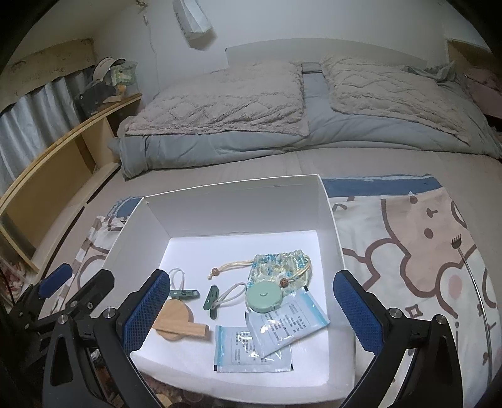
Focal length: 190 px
Straight-line distance, the beaded drawstring pouch at (280,267) to the cartoon-print cloth at (407,238)? Round it.
about 0.24 m

Depth estimate for the green clips at (210,300), please. Round it.
about 0.26 m

Calculate the distance from the round green tape measure at (264,297) to the round wooden disc at (175,316). Round it.
about 0.14 m

Of the wooden stick at (184,330) and the cartoon-print cloth at (407,238), which sits deeper in the scene?
the cartoon-print cloth

With the gripper opened to 0.08 m, will the round green tape measure at (264,297) fit between the fingers?
yes

